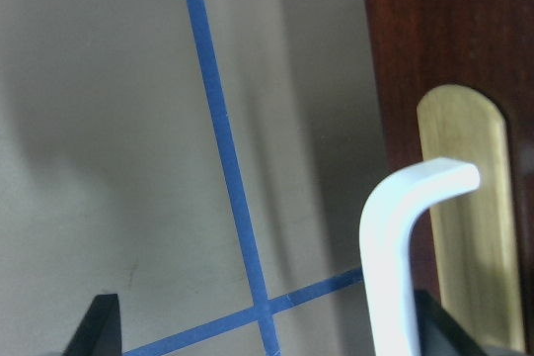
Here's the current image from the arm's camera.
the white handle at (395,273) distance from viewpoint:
13.0 cm
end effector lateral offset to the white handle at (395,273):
Right by 3.7 cm
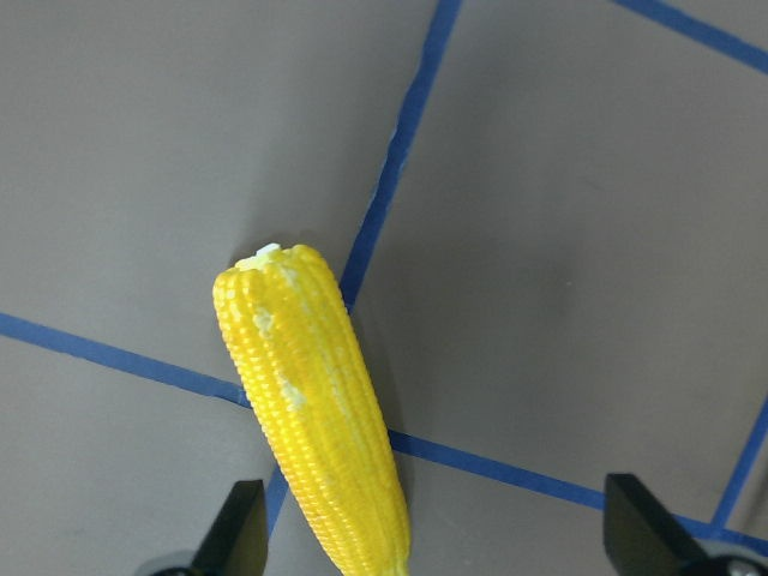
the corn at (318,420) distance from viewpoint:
24.0 cm
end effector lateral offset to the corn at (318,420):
Left by 4.3 cm
